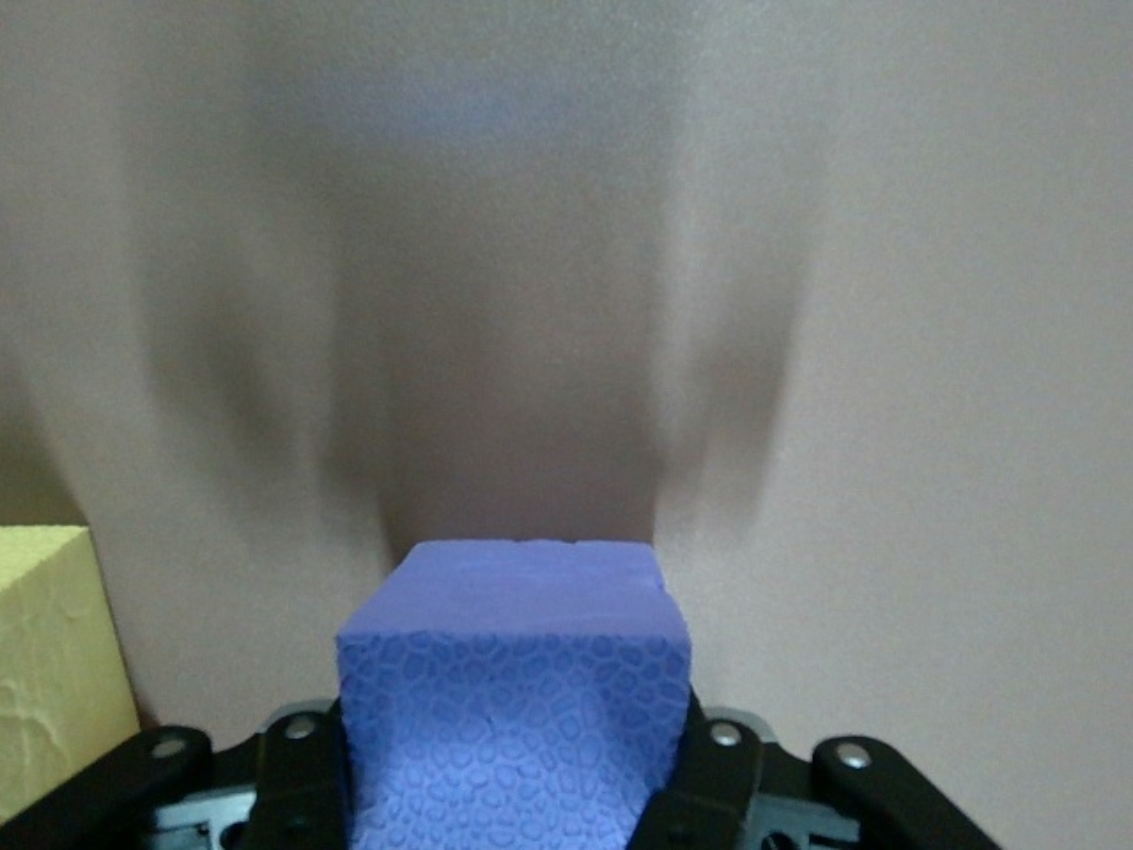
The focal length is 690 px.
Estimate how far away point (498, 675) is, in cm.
11.3
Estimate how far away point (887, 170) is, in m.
0.144
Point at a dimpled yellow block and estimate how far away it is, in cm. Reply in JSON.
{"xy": [68, 709], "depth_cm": 16.0}
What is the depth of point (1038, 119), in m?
0.141
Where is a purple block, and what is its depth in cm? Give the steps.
Pixel: (514, 673)
Opposite edges: (342, 695), (687, 695)
Size in the image = 687 - 342 = 345 px
Real size ≈ 5.7 cm
Depth = focal length * real size / size in the image = 690 * 5.7 / 345 = 11.4 cm
